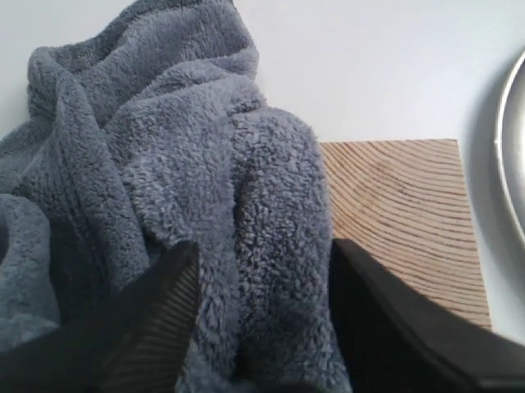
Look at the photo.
* **the towel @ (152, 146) left/right of gripper:** left
* **the towel vertical offset from gripper line, tool frame:** up by 0.026 m
* **fingers to the towel forward along the gripper's pointing direction:** 0.057 m
